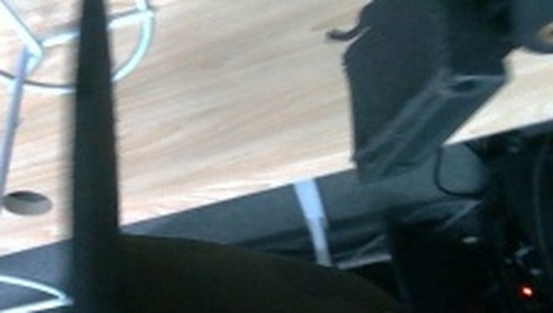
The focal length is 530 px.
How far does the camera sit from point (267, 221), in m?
The camera is 1.828 m from point (267, 221).

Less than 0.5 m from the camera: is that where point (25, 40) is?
yes

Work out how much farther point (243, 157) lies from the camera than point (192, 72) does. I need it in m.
I'd say 0.099 m.

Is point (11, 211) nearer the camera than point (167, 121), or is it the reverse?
Point (167, 121) sits closer.

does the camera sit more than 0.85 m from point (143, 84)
no

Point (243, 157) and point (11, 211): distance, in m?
About 0.246 m, straight-line.

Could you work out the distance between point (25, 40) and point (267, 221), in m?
It's about 1.549 m.

